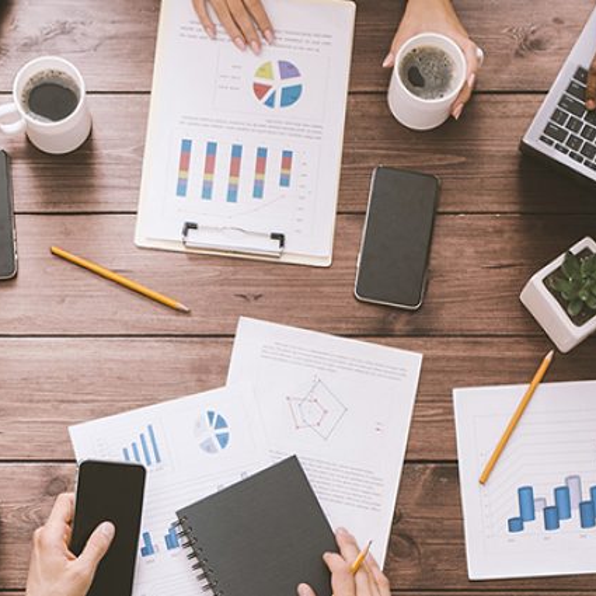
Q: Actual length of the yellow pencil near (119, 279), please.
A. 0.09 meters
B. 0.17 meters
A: B. 0.17 meters
